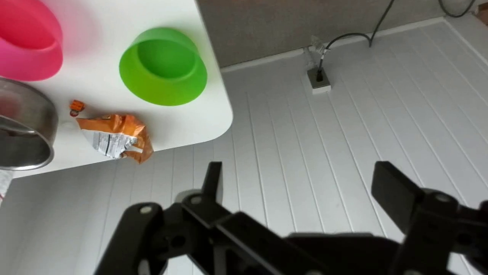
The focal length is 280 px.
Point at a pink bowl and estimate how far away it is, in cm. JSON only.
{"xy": [31, 34], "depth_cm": 36.7}
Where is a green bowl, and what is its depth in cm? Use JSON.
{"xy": [161, 66], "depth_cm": 43.2}
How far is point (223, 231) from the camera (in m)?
0.090
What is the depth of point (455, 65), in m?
1.124
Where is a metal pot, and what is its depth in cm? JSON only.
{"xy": [28, 110], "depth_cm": 41.1}
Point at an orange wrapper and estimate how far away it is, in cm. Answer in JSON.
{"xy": [116, 132], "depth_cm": 49.0}
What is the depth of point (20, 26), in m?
0.357
